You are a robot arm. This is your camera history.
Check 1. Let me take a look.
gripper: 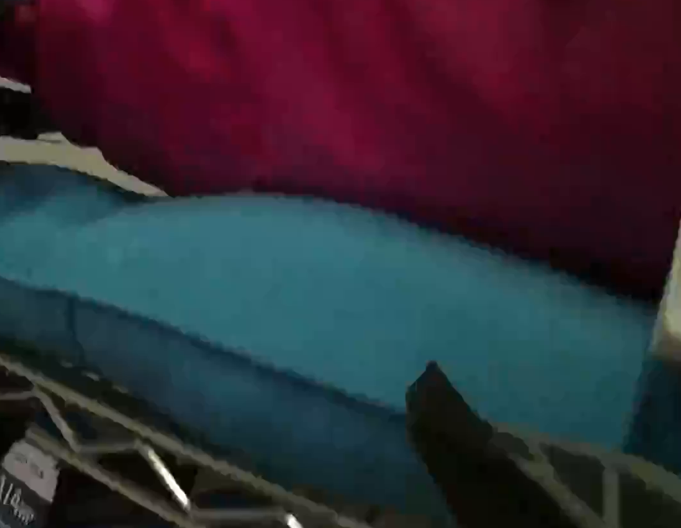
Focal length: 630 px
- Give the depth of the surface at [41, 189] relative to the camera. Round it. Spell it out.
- twenty-eight centimetres
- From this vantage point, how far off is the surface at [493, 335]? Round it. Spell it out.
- seventeen centimetres
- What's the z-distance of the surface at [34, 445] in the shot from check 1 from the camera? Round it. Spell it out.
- twenty-nine centimetres
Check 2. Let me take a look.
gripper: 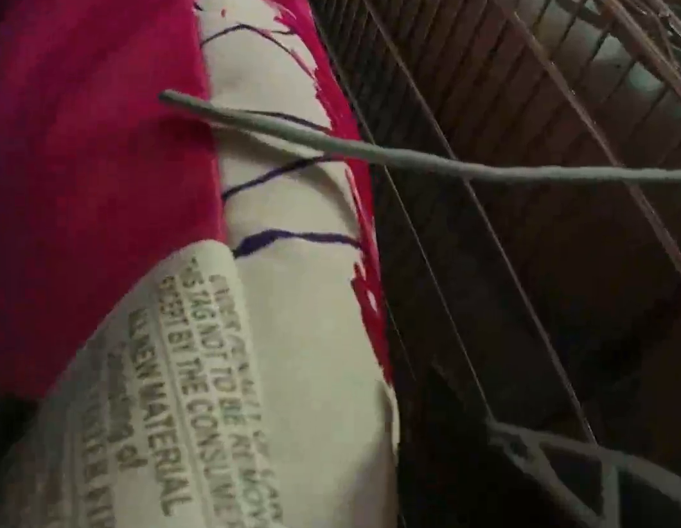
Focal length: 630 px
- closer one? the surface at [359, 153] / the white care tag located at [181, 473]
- the white care tag located at [181, 473]
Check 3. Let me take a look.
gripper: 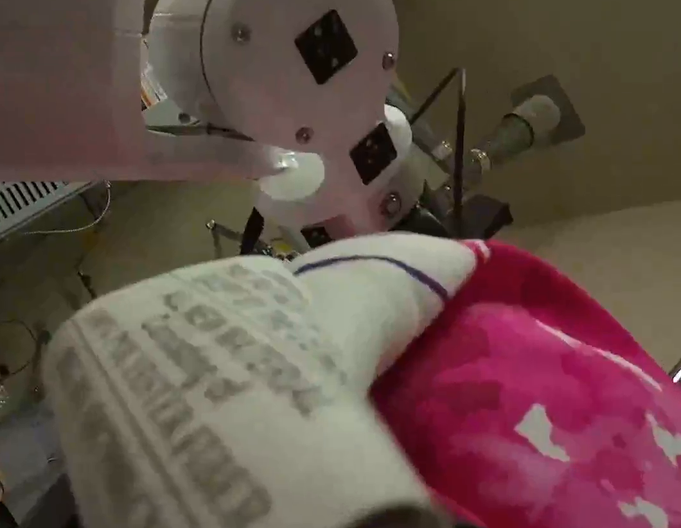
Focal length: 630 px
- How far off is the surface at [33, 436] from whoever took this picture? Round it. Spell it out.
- one hundred eighty-six centimetres
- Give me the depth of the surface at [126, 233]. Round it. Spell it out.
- two hundred fifty-four centimetres
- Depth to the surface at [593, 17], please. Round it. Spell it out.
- two hundred thirty-five centimetres
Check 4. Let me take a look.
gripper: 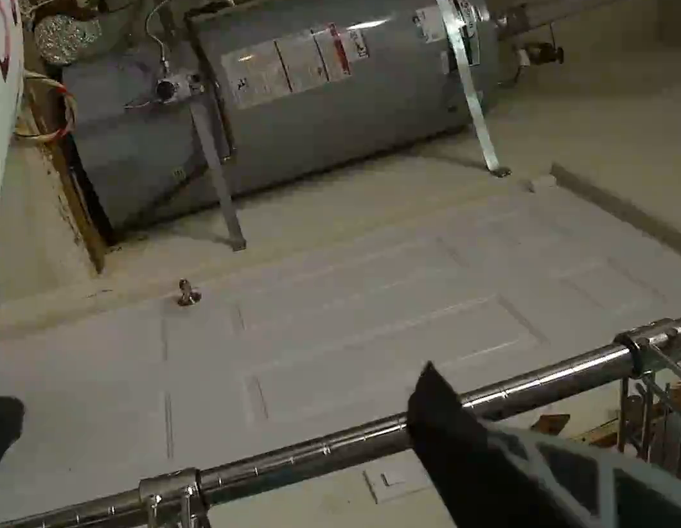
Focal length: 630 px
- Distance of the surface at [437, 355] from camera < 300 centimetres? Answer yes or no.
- yes
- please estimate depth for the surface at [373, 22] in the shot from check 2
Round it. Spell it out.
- forty-seven centimetres
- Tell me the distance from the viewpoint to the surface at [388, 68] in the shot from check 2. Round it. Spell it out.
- forty-five centimetres
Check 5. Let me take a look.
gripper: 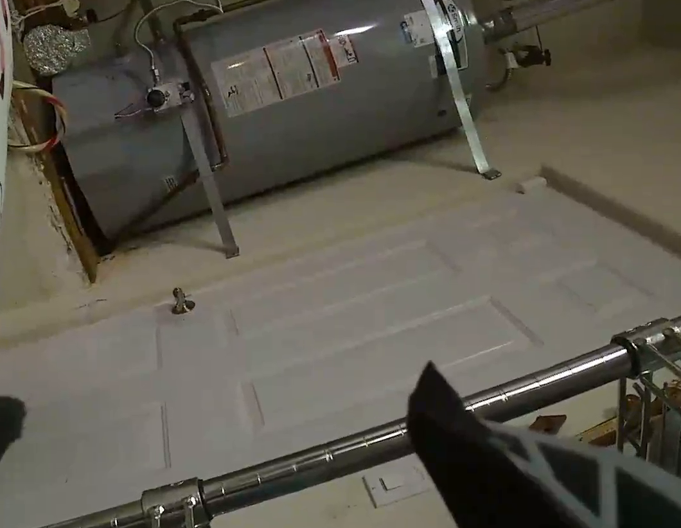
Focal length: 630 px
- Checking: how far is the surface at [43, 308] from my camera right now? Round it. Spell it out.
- one hundred eighty-four centimetres
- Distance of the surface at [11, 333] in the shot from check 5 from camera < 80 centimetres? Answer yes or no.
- no
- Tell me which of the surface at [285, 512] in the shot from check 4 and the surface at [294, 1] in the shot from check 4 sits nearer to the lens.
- the surface at [285, 512] in the shot from check 4
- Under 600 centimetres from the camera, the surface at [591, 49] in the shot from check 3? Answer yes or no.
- yes
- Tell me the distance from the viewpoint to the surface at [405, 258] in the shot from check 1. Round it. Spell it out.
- nineteen centimetres
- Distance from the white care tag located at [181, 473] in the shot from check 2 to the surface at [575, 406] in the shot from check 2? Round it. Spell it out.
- twenty-seven centimetres
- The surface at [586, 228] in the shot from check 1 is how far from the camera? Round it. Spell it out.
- twenty centimetres
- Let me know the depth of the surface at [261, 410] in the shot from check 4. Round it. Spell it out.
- one hundred thirty centimetres
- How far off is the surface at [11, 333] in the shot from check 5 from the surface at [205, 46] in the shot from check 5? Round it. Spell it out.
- one hundred ten centimetres
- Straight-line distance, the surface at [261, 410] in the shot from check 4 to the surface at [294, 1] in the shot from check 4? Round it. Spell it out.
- one hundred thirty-seven centimetres
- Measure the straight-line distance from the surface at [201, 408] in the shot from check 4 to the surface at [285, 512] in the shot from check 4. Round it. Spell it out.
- thirty-nine centimetres
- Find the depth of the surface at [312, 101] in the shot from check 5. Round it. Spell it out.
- two hundred one centimetres
